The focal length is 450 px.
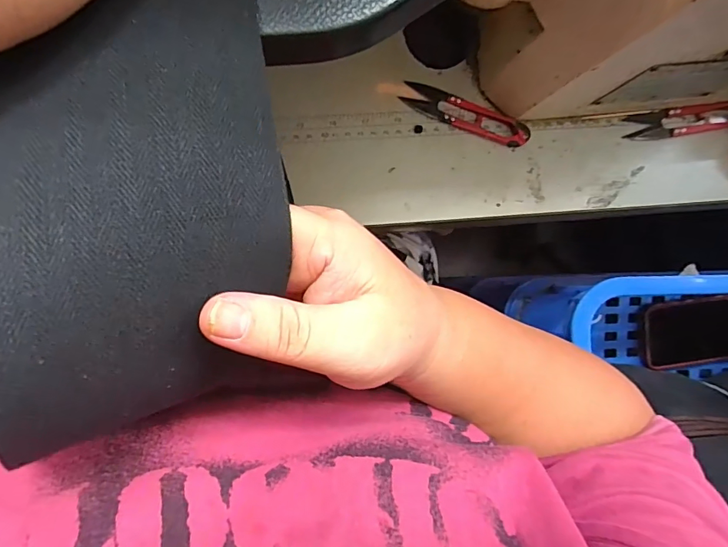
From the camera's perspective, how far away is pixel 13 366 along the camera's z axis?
0.380ft

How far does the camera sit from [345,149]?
0.351m

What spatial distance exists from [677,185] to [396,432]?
0.330m

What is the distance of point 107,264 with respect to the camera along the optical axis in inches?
4.93

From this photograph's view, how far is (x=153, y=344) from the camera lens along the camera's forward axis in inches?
5.49

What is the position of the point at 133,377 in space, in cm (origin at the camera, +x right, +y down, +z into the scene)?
(-7.4, 3.3, 14.1)

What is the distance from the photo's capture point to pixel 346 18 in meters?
0.163

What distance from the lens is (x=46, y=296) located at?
0.119 m

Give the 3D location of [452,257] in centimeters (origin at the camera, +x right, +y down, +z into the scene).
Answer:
(26.2, -4.8, 138.8)

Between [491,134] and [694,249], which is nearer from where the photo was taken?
[491,134]

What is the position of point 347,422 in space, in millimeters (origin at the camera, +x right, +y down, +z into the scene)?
(-8, 71, 218)

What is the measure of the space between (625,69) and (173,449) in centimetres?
33.0

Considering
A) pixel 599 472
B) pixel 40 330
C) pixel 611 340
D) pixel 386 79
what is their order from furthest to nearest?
1. pixel 611 340
2. pixel 386 79
3. pixel 599 472
4. pixel 40 330

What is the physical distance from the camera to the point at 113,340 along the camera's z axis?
13.1cm

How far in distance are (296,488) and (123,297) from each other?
117 millimetres

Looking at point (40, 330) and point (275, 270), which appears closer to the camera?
point (40, 330)

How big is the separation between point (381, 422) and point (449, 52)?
0.958ft

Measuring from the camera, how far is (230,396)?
0.211 metres

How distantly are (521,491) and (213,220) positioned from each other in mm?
179

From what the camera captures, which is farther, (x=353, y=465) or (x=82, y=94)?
(x=353, y=465)

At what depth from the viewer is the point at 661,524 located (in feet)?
0.694

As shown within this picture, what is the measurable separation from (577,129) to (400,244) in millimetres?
187

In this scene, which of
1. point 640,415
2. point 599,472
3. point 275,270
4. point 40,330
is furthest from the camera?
point 640,415
